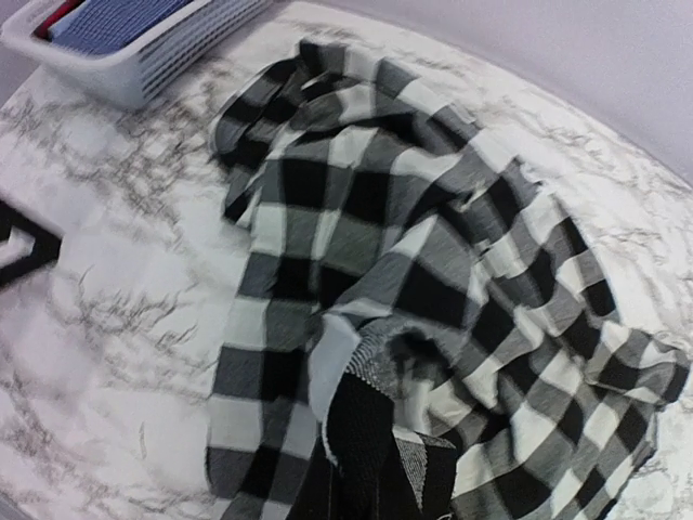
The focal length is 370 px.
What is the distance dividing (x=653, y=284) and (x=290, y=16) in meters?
0.608

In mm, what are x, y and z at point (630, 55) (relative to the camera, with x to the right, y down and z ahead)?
(429, -294, 370)

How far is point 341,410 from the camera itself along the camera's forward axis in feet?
0.298

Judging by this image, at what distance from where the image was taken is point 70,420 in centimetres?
22.9

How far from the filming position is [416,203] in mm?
259

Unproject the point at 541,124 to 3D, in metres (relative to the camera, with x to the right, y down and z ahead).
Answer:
(0.277, -0.180, 0.431)

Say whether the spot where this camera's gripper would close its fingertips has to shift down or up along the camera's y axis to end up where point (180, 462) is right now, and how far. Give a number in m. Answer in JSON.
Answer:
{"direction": "down", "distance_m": 0.101}

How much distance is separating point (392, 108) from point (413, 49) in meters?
0.238

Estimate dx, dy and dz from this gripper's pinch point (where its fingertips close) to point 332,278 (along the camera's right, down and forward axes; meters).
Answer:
(-0.004, -0.035, 0.193)

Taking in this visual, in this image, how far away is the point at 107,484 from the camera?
0.705 feet

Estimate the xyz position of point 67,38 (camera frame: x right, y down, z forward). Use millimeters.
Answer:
(-320, -260, 309)

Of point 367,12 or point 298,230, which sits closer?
point 298,230

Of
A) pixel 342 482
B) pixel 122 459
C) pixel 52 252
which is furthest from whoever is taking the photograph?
pixel 122 459

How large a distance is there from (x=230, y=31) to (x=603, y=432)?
0.617m

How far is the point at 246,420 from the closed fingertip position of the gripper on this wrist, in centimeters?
18.7

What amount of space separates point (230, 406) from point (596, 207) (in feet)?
1.506

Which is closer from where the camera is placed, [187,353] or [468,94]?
[187,353]

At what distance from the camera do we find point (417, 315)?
0.188 meters

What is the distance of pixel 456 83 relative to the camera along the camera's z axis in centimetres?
43.2

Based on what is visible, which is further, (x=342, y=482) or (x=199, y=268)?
(x=199, y=268)

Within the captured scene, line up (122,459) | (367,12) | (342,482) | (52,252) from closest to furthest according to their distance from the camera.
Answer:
1. (342,482)
2. (52,252)
3. (122,459)
4. (367,12)

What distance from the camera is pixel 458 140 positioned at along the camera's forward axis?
0.268 meters

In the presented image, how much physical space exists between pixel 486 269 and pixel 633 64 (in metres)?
0.457

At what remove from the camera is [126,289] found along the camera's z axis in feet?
0.914

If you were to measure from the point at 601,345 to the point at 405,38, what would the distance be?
1.486 feet

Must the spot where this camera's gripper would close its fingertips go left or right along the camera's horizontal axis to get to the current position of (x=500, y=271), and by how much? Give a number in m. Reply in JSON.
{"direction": "right", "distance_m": 0.120}

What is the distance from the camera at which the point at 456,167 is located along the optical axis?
254 mm
